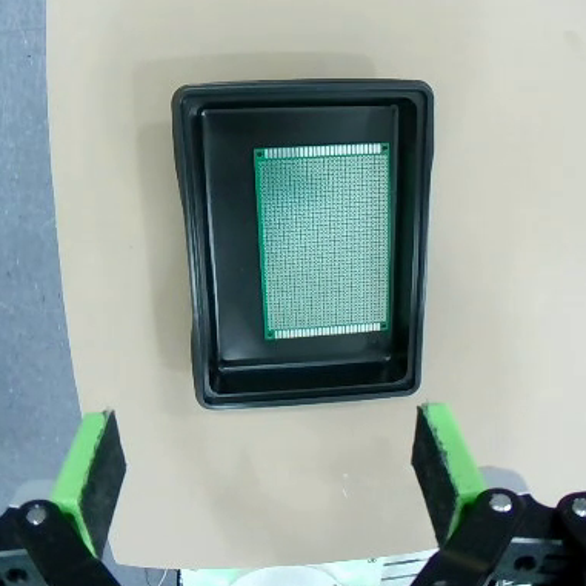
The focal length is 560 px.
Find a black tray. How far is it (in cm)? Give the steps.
Pixel: (193, 242)
Edges: (188, 247), (426, 237)
Size in the image = √((426 - 188)² + (247 - 237)²) = 238 px
Actual size ≈ 13.1 cm
Distance = focal length × actual size / size in the image = 560 × 13.1 / 238 = 30.8 cm
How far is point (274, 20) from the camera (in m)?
0.295
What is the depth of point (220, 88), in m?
0.270
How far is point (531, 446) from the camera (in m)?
0.392
